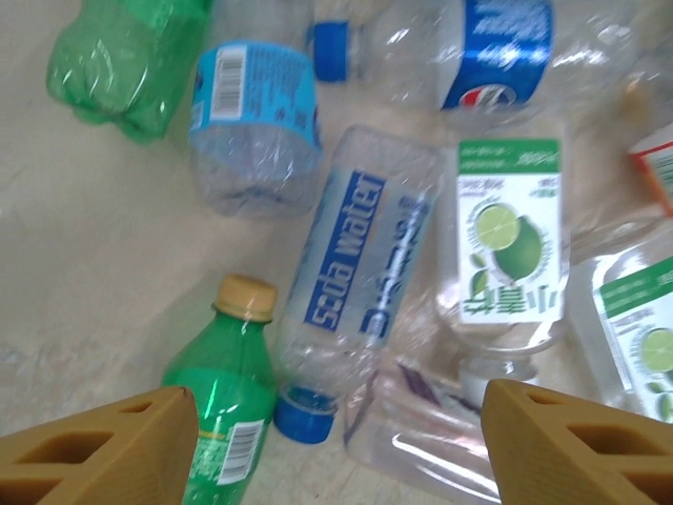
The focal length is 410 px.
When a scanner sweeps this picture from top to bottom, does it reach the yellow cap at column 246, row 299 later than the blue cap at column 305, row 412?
No
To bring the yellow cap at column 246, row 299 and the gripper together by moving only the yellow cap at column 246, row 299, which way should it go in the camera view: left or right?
Right
